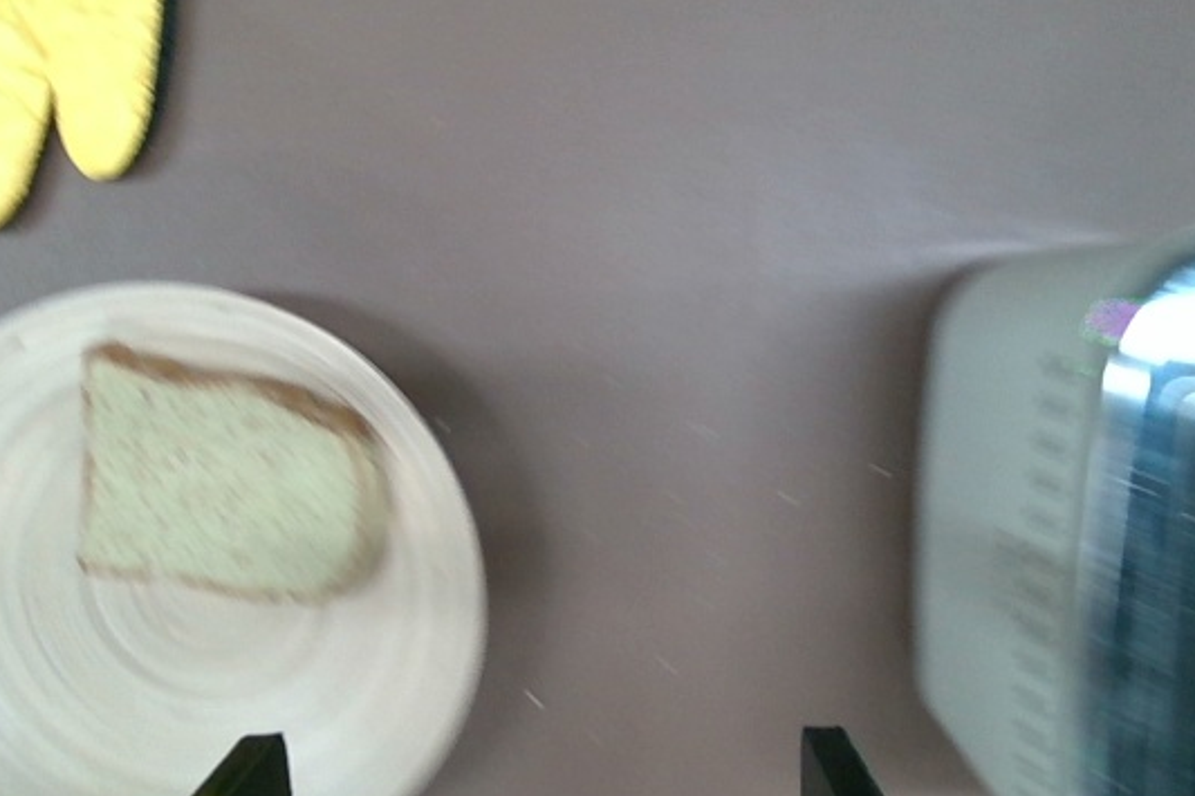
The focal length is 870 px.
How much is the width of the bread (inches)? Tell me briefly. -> Somewhere near 5.9 inches.
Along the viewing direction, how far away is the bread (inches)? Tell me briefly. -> Around 16.8 inches.
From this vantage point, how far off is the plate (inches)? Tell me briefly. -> Looks like 17.8 inches.
